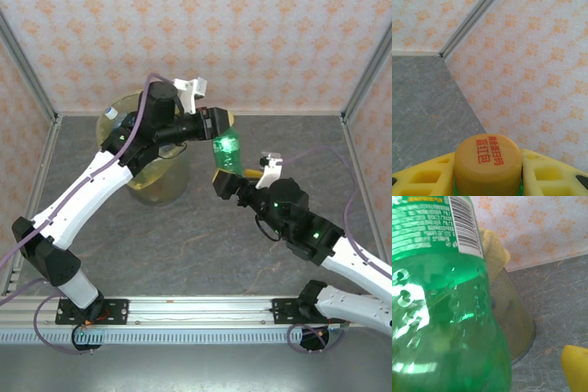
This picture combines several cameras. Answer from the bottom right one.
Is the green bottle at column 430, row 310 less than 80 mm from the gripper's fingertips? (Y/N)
Y
